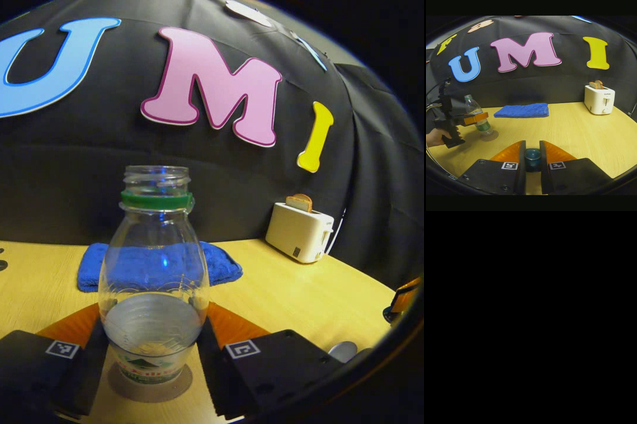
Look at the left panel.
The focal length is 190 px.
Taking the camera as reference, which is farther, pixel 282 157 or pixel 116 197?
pixel 282 157

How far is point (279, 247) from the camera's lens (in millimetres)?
605

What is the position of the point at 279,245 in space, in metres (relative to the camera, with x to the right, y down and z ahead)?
(0.237, 0.121, 0.604)

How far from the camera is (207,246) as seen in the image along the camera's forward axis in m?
0.463

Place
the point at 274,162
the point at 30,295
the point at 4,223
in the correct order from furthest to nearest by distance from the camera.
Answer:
the point at 274,162
the point at 4,223
the point at 30,295

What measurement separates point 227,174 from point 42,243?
1.595 ft

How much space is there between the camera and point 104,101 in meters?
0.238

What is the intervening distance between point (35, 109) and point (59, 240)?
32.9 centimetres

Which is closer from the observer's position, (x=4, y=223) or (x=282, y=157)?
(x=4, y=223)

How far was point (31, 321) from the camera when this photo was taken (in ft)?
0.397

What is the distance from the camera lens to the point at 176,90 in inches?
11.43

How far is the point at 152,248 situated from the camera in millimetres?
77

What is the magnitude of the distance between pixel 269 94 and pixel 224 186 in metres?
0.322

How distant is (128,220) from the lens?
0.079m

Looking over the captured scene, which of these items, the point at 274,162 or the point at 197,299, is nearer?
the point at 197,299

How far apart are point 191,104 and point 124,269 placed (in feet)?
1.201

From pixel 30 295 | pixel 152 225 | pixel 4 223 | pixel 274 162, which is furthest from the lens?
pixel 274 162

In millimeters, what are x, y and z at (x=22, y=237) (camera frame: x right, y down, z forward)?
(-417, 68, 258)

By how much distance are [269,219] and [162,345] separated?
2.018 feet

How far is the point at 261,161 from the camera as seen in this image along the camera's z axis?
1.594ft

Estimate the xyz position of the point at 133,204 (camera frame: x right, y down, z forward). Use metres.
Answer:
(-0.033, -0.004, 0.075)

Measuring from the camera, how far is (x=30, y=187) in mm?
230

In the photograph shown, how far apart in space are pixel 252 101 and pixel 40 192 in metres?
0.528
